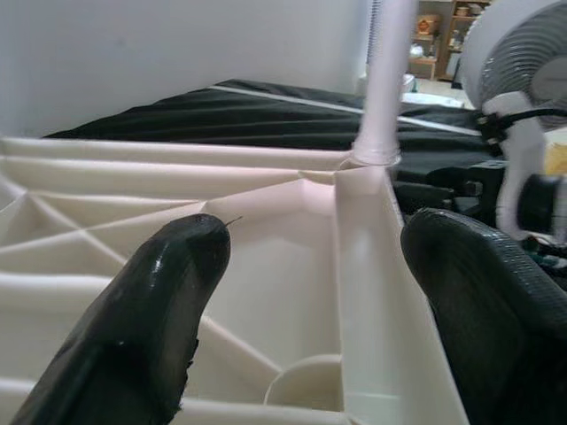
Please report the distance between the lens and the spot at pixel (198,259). 8.0 centimetres or so.
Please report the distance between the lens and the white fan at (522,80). 42.8 centimetres or so.
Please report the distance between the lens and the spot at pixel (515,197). 30.6 centimetres or so.
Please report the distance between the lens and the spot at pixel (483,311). 6.7 centimetres or so.
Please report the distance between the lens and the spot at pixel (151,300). 6.2 centimetres or so.
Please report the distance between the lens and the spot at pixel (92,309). 6.2 centimetres or so.
